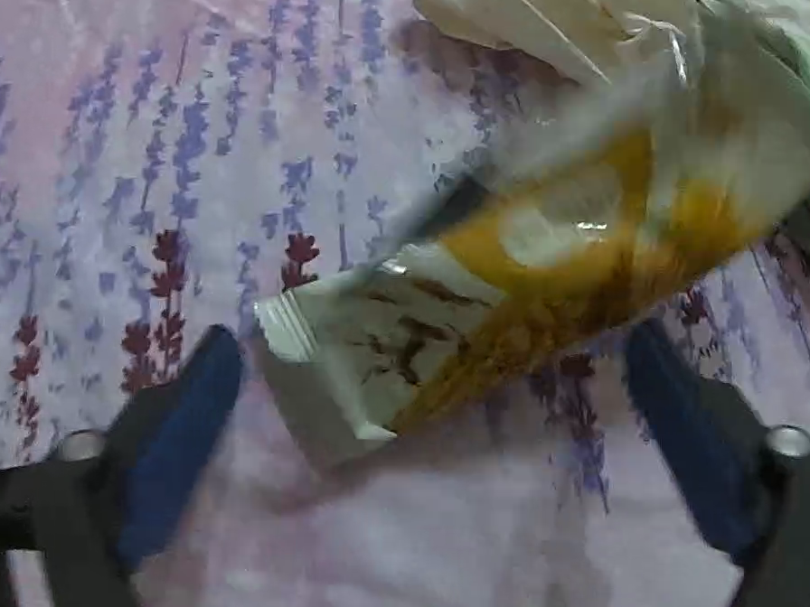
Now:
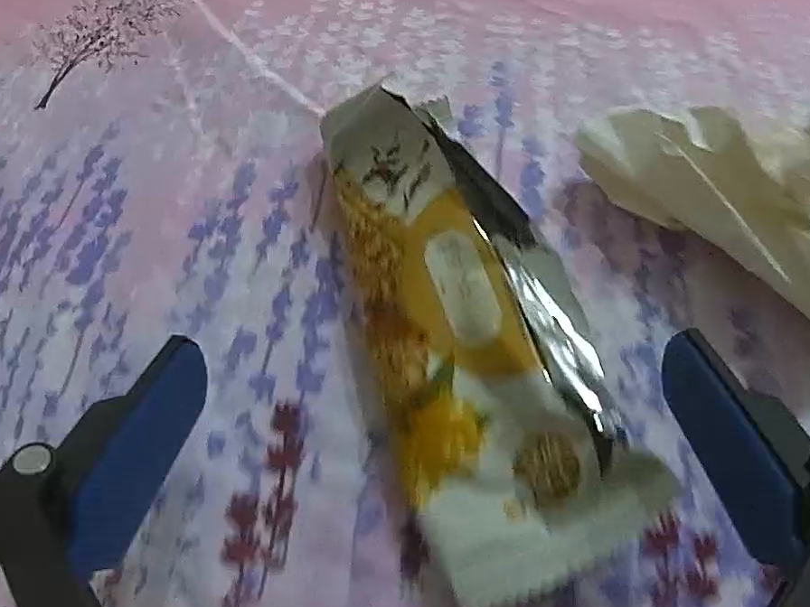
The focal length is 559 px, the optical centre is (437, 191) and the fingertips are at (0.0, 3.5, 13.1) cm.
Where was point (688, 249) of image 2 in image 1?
[520, 70]
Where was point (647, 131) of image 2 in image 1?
out of view
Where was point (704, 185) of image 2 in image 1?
[524, 7]
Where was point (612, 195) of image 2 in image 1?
[444, 28]
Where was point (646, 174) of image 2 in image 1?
[472, 5]
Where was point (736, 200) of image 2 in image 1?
[555, 19]
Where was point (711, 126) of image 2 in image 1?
out of view
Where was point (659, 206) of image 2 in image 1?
[486, 32]
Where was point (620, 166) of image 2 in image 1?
[448, 1]
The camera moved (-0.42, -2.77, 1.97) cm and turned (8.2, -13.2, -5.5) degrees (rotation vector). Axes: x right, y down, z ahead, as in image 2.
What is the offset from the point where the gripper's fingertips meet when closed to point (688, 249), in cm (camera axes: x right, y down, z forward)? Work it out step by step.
In image 1: (520, 70)
Lens distortion: too large to triangulate
Depth by eye ≈ 15.9 cm
Right of the camera ≈ 7.7 cm
Down from the camera ≈ 1.8 cm
From the fingertips = (right, down, depth) − fingertips = (7.7, 1.8, 15.9) − (0.0, 3.5, 13.1) = (7.7, -1.7, 2.8) cm
Would the fingertips close on that exact spot? no
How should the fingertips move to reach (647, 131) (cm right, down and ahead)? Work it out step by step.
In image 1: out of view, so can't triangulate
Depth by eye ≈ 15.2 cm
Right of the camera ≈ 6.1 cm
Down from the camera ≈ -1.7 cm
From the fingertips = (right, down, depth) − fingertips = (6.1, -1.7, 15.2) − (0.0, 3.5, 13.1) = (6.1, -5.2, 2.1) cm
Would the fingertips close on that exact spot? no
